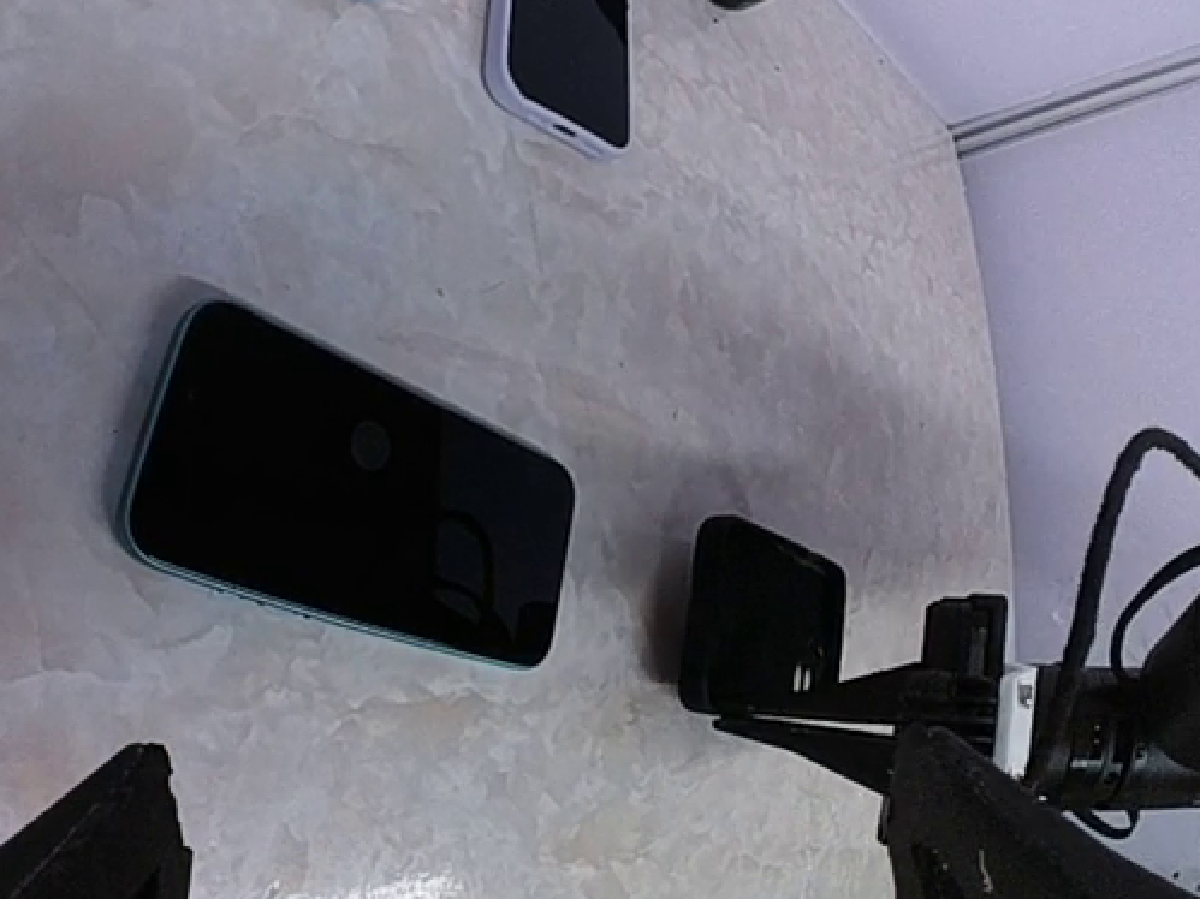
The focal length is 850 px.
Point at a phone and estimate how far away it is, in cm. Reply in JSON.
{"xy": [299, 481], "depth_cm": 21.7}
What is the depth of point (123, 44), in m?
0.210
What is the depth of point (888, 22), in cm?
69.9
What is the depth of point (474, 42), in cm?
31.1
